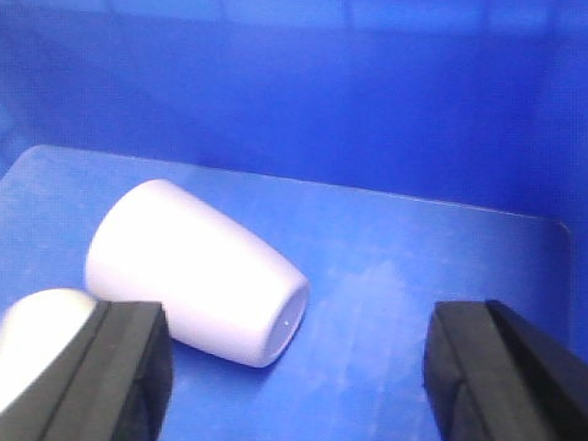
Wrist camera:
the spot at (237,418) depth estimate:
0.328 metres.
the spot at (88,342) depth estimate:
0.106 metres.
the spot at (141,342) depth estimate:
0.106 metres.
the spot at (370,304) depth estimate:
0.355 metres.
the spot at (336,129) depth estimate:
0.363 metres.
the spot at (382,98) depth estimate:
0.334 metres.
